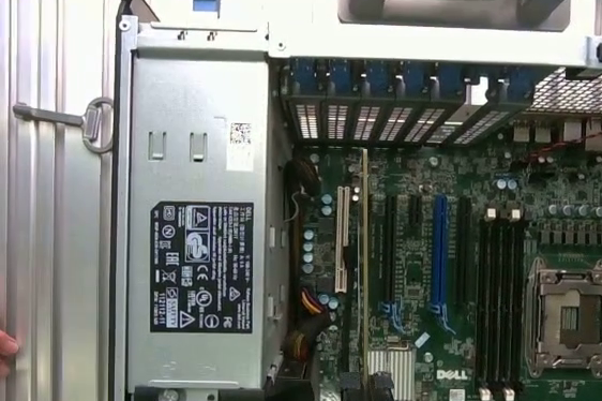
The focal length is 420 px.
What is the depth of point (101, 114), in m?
0.363
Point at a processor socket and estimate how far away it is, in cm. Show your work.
Position in the image: (570, 302)
Edge pixels: (568, 270), (568, 368)
Size in the image = 368 - 270 = 98 px
Actual size ≈ 8.4 cm
Depth = focal length * actual size / size in the image = 420 * 8.4 / 98 = 36.0 cm
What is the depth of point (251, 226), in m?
0.209
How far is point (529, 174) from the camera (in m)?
0.361
